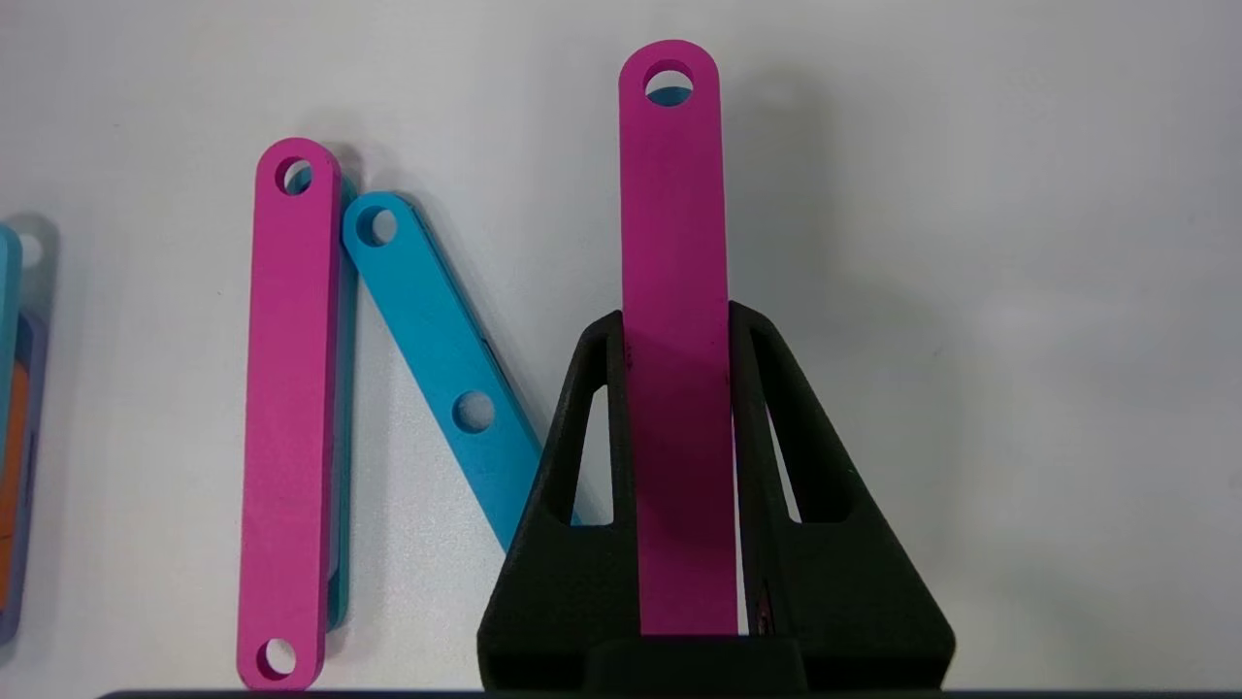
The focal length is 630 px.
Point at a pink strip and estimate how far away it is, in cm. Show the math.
Position in the image: (673, 243)
Opposite edges: (624, 340), (728, 336)
Size in the image = sqrt((728 - 624)**2 + (340 - 336)**2) = 104 px
Physical size ~ 2.0 cm
Depth = focal length * physical size / size in the image = 630 * 2.0 / 104 = 12.1 cm
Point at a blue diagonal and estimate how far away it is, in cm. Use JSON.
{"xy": [437, 359], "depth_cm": 14.9}
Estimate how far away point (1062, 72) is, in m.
0.151
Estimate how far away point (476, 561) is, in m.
0.153
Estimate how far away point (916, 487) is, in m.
0.148
